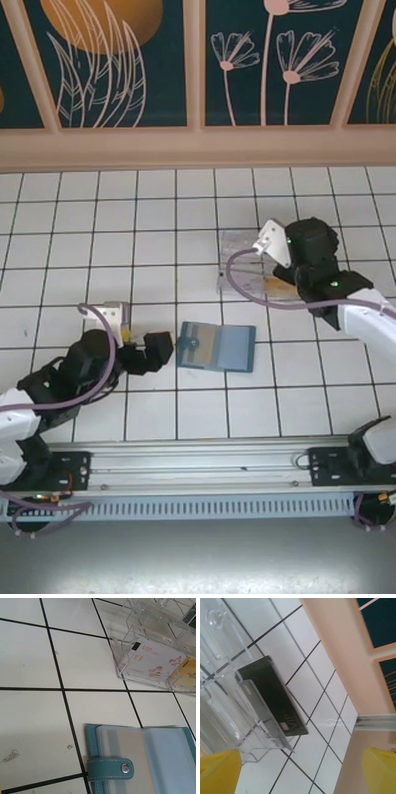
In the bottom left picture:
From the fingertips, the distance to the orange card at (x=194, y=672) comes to 31.0cm.
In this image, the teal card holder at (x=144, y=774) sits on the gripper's right.
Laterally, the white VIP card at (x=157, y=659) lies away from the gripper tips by 8.4cm to the right.
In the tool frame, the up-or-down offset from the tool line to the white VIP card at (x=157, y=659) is 0.7cm up.
